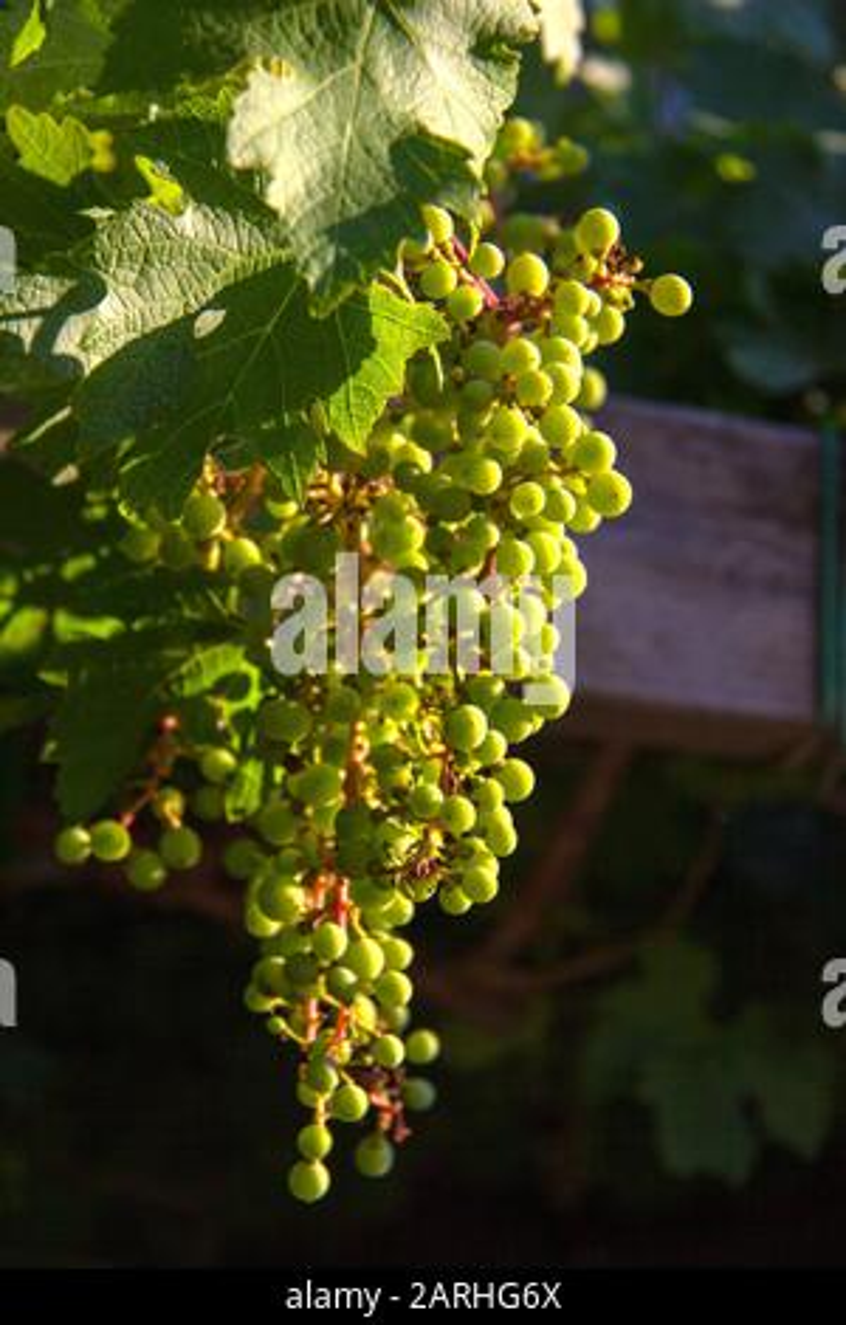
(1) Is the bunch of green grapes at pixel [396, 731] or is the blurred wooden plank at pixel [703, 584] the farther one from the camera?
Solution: That's the blurred wooden plank.
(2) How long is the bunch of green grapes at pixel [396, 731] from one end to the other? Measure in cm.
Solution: It's about 22.1 centimetres long.
